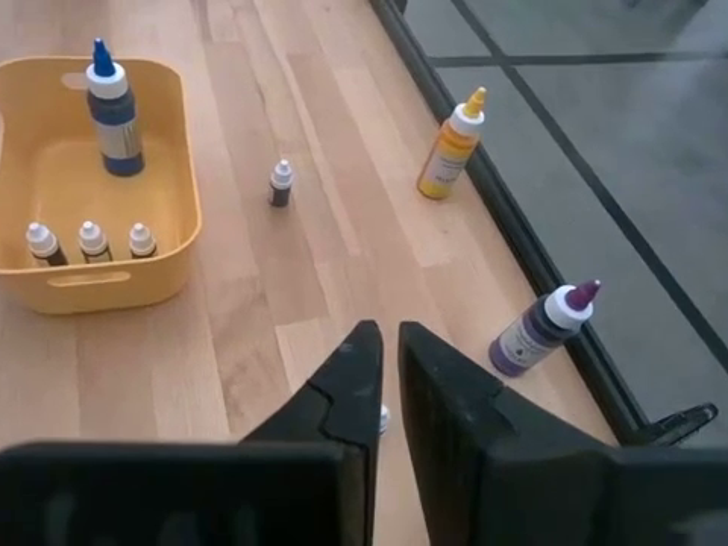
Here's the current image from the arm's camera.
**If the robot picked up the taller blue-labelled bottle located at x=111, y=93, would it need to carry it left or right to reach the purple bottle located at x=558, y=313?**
right

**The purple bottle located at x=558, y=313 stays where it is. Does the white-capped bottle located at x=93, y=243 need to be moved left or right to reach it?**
right

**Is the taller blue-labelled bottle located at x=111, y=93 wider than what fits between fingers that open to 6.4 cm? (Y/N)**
N

